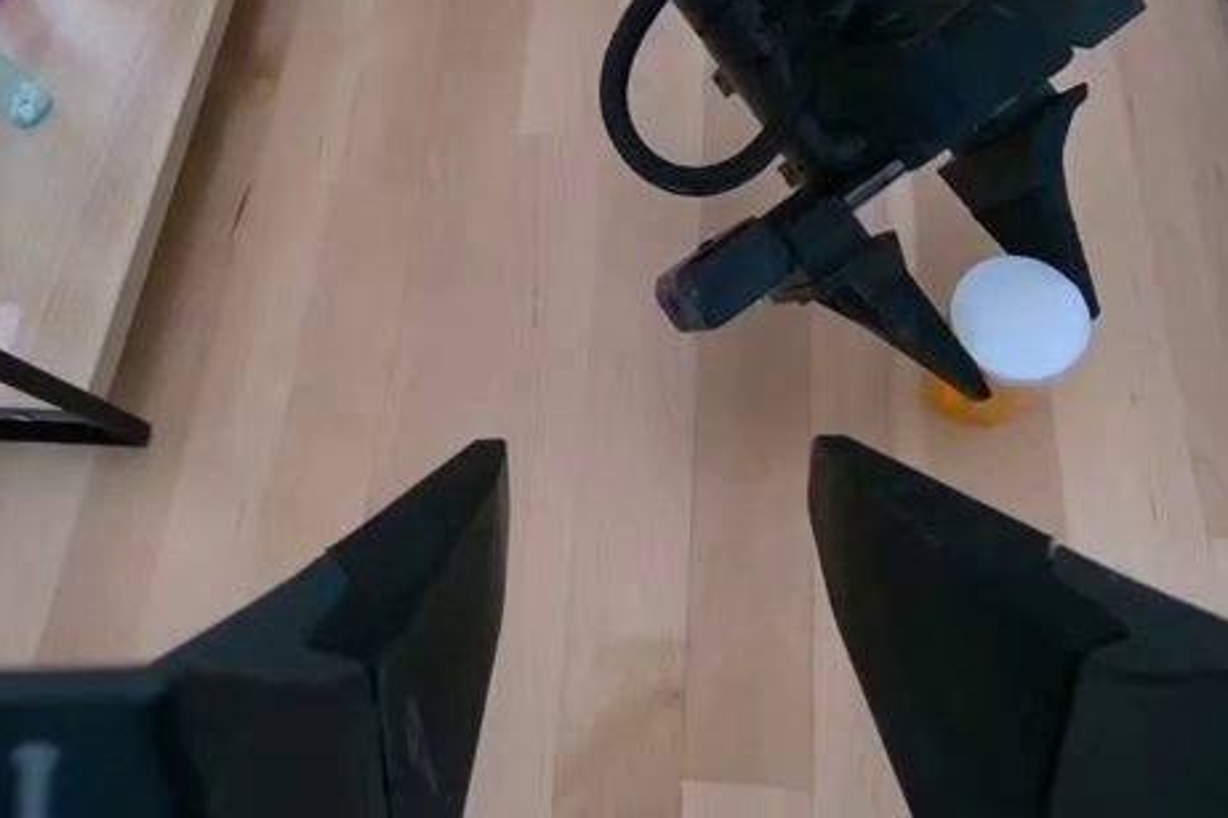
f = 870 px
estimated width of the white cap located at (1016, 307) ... 4.5 cm
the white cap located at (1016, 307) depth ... 29.3 cm
